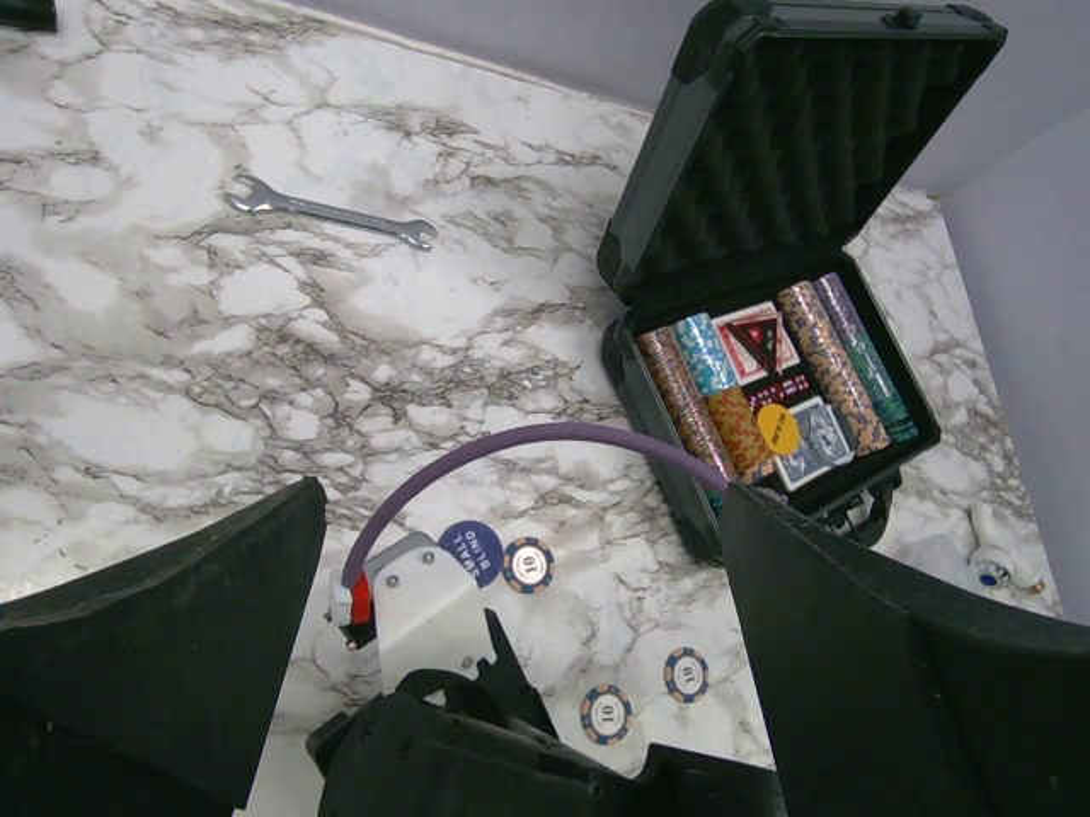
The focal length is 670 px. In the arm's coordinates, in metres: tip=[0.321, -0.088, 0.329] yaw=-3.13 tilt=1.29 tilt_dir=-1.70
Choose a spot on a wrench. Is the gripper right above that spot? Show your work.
Wrench: pixel (263, 199)
Spot straight below the gripper: (363, 591)
Error right in the picture: about -0.075 m
Error up in the picture: about 0.285 m
Picture right, in the arm's axes = (cos(yaw), sin(yaw)) = (cos(-3.13), sin(-3.13)) = (-1.000, -0.012)
Picture up, in the arm's axes = (-sin(yaw), cos(yaw)) = (0.012, -1.000)
Move = error right * picture right + error up * picture up = -0.075 * (-1.000, -0.012) + 0.285 * (0.012, -1.000) = (0.078, -0.284) m
Target = tip + move = (0.321, -0.088) + (0.078, -0.284) = (0.399, -0.372) m
Length of the move = sqrt(0.078^2 + (-0.284)^2) = 0.295 m
Lined up (within 0.02 m)? 0.295 >= 0.02, so no
